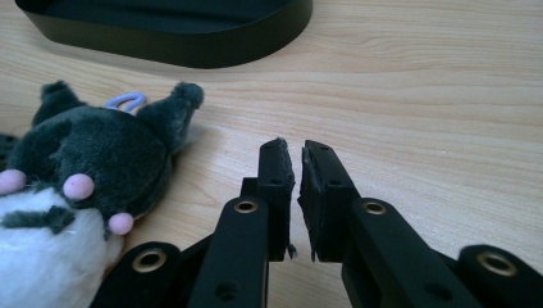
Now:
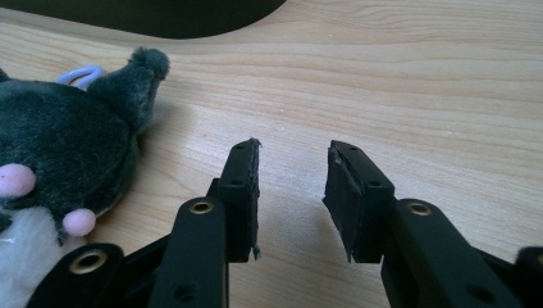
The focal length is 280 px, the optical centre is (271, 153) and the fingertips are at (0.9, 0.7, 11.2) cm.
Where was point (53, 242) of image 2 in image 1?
[100, 237]
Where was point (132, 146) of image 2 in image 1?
[167, 164]
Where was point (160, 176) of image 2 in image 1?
[189, 186]
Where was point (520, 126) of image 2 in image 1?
[511, 147]
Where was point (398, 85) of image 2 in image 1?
[398, 109]
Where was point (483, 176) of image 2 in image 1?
[473, 192]
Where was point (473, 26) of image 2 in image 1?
[471, 54]
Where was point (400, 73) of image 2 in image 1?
[400, 98]
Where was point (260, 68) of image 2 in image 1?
[275, 94]
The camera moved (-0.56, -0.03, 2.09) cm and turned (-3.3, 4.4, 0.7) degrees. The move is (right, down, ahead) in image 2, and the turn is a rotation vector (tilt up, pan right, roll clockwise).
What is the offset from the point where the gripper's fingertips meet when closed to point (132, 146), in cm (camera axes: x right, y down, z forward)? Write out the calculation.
In image 1: (167, 164)
Lens distortion: small
Corrected for the turn = (167, 164) rotated by (3.3, -4.4, -0.7) degrees = (142, 149)
Parallax in x = 142 - 132 = 10 px
Pixels from centre = 142 - 271 = -129 px
Depth = (focal length · move right - pixels from centre · move ahead) / parallax = (280 · (-0.56) - (-129) · 2.09) / 10 = (-156.8 - (-269.61)) / 10 = 112.81 / 10 = 11.3 cm
Right of the camera = (x - centre x) · depth / focal length = (132 - 271) · 11.3 / 280 = -5.6 cm
Down from the camera = (y - centre y) · depth / focal length = (146 - 153) · 11.3 / 280 = -0.3 cm
From the fingertips = (right, down, depth) - fingertips = (-5.6, -0.3, 11.3) - (0.9, 0.7, 11.2) = (-6.5, -1.0, 0.1) cm
Would the fingertips close on that exact spot? no
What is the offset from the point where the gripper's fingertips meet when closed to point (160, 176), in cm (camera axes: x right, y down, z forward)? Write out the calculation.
In image 1: (189, 186)
Lens distortion: small
Corrected for the turn = (189, 186) rotated by (3.3, -4.4, -0.7) degrees = (166, 172)
Parallax in x = 166 - 160 = 6 px, too small to triangulate
Estimated depth ≈ 13.2 cm
Right of the camera = (x - centre x) · depth / focal length = (160 - 271) · 13.2 / 280 = -5.2 cm
Down from the camera = (y - centre y) · depth / focal length = (176 - 153) · 13.2 / 280 = 1.1 cm
From the fingertips = (right, down, depth) - fingertips = (-5.2, 1.1, 13.2) - (0.9, 0.7, 11.2) = (-6.1, 0.4, 2.0) cm
Would the fingertips close on that exact spot? no
